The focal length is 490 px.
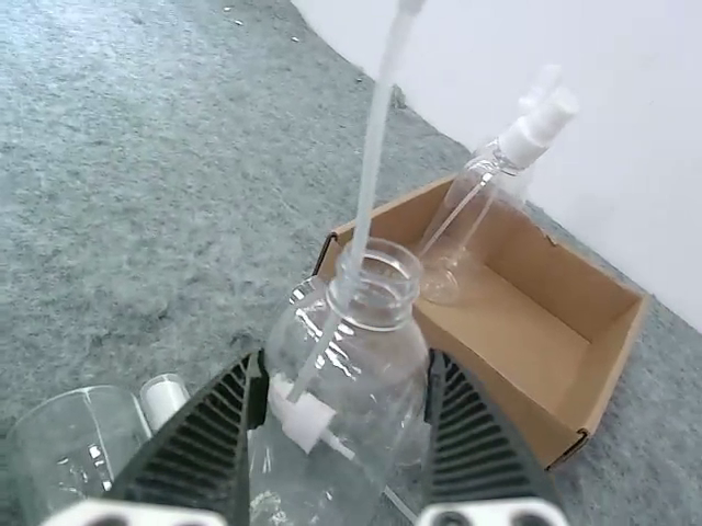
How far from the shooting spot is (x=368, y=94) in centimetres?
52.7

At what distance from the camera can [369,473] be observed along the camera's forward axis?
0.433 feet

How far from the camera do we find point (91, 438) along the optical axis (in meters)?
0.195

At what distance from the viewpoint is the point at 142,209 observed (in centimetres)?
29.1

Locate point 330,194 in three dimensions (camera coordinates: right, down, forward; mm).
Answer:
(-23, -52, 372)

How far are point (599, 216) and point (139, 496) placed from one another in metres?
0.428

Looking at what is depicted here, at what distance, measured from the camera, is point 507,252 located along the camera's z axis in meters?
0.348

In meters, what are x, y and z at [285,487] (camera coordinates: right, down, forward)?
(-0.020, 0.060, 0.132)

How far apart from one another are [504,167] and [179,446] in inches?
8.74

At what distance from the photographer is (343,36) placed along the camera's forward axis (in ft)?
1.873

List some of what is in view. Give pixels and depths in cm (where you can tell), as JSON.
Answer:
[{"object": "cardboard box", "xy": [548, 330], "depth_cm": 33.3}, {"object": "open clear bottle", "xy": [357, 341]}]

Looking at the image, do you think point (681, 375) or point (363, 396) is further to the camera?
point (681, 375)

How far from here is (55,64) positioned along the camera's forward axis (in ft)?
1.210

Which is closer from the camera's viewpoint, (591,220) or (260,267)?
(260,267)

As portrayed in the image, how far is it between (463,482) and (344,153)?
365mm

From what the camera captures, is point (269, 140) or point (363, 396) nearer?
point (363, 396)

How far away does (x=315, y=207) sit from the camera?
0.353 m

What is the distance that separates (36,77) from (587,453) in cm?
43.3
